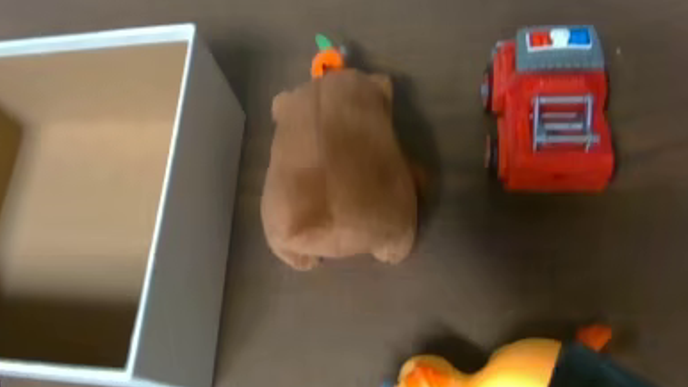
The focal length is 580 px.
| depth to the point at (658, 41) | 374mm. |
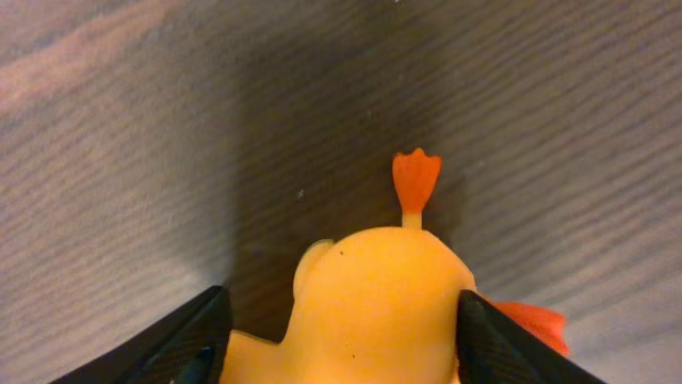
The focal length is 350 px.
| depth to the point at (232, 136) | 119mm. |
